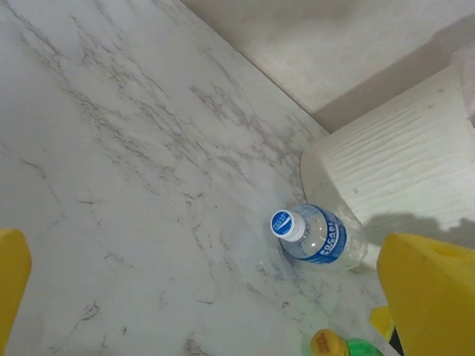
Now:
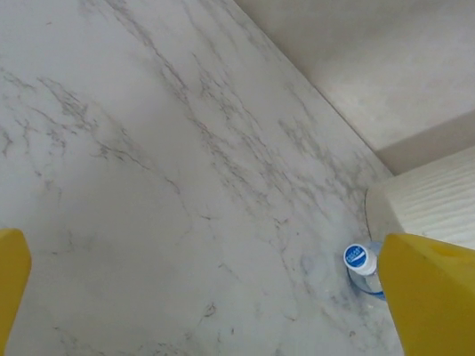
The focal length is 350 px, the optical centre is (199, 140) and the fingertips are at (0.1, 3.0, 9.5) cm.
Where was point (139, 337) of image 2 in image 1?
out of view
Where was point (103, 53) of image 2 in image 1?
out of view
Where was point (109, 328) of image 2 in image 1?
out of view
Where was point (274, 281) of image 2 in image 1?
[184, 264]
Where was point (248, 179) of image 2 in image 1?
[149, 153]
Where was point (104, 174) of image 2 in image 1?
out of view
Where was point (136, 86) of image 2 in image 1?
out of view
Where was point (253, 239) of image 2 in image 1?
[156, 220]
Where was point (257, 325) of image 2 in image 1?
[160, 317]
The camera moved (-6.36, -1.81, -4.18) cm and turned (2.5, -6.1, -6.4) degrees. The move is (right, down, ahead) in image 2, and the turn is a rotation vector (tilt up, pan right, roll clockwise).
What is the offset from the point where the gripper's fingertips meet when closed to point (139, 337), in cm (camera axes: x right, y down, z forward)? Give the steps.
In image 1: out of view, so can't triangulate
Depth: about 20.9 cm
Right of the camera: about -3.7 cm
Down from the camera: about 11.9 cm
Offset = (right, down, depth) - fingertips = (-3.7, 11.9, 20.9) - (0.1, 3.0, 9.5) = (-3.8, 8.9, 11.4) cm
Between the fingers? no
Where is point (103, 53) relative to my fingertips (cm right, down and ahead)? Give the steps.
In image 1: out of view, so can't triangulate
Depth: about 28.1 cm
Right of the camera = (x - centre x) * depth / focal length = (103 - 199) * 28.1 / 350 = -7.7 cm
Down from the camera = (y - centre y) * depth / focal length = (53 - 140) * 28.1 / 350 = -7.0 cm
Offset = (right, down, depth) - fingertips = (-7.7, -7.0, 28.1) - (0.1, 3.0, 9.5) = (-7.8, -10.0, 18.6) cm
Between the fingers? no
